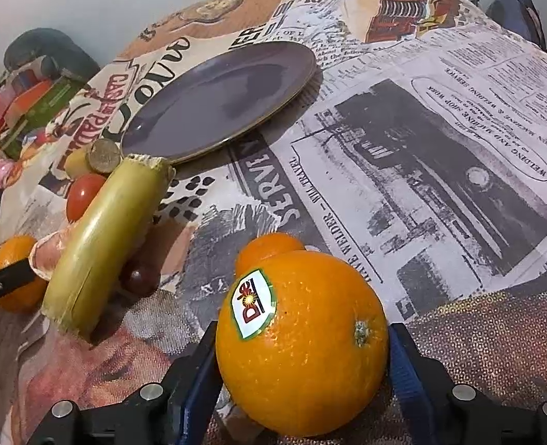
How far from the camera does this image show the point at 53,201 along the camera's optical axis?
1.031 feet

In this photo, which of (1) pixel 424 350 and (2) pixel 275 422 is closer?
(2) pixel 275 422

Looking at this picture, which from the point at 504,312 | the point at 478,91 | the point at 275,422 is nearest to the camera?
the point at 275,422

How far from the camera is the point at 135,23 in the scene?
120.4 cm

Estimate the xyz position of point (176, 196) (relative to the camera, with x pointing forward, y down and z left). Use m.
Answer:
(0.216, -0.019, 0.068)

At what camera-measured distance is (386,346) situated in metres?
0.092

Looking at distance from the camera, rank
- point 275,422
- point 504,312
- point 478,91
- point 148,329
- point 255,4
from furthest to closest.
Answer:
point 255,4, point 478,91, point 148,329, point 504,312, point 275,422

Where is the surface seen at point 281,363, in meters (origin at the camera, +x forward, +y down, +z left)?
(0.079, 0.037, -0.002)

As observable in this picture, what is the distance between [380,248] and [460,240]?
39mm

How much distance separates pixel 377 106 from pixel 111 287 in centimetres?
21.0

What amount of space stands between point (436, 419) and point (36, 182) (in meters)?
0.498

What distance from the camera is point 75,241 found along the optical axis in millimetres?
152

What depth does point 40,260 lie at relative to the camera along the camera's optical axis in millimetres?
185

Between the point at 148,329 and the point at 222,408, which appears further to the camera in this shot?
the point at 148,329

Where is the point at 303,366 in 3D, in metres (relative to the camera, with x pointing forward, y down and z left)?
(0.079, 0.038, -0.008)

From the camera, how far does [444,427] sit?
5.4cm

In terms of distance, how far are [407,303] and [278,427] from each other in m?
0.076

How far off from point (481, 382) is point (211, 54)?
0.480 metres

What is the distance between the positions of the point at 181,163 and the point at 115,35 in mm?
1518

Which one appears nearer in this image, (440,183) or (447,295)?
(447,295)

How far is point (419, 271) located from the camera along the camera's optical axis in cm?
13.1

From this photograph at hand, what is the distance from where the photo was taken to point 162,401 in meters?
0.069

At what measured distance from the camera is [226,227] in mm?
183
